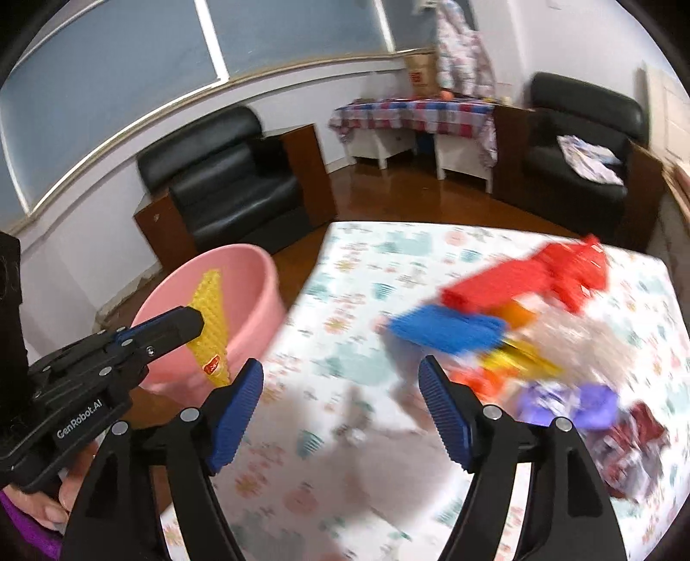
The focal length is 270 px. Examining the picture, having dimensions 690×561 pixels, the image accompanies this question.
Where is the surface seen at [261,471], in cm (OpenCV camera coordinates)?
(-6.1, 13.5, 16.1)

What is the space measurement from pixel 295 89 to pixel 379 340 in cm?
198.0

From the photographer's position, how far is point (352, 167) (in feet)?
6.646

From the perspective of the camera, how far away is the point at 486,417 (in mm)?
68

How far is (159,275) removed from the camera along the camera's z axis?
151.2 centimetres

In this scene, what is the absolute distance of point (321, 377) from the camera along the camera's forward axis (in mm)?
215

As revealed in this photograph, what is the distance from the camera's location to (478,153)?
1180 millimetres

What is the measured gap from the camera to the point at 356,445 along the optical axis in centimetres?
16.7

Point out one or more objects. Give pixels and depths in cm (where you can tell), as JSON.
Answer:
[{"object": "purple wrapper", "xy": [574, 401]}, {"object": "pink bin", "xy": [246, 281], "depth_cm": 35.4}, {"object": "floral tablecloth", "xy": [380, 250], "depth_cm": 31.0}, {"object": "yellow wrapper", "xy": [211, 332], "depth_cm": 14.9}]

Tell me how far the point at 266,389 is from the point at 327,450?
0.248 feet

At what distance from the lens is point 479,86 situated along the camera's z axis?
46.49 inches

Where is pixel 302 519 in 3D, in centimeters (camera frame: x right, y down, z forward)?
(-2.7, 15.4, 13.1)

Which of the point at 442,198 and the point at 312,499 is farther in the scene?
the point at 442,198

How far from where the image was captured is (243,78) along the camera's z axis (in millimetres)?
1195

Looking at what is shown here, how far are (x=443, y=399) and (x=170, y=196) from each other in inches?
43.20

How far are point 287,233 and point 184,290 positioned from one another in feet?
3.086

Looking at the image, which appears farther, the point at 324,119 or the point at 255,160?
the point at 324,119

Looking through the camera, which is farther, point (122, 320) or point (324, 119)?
point (324, 119)
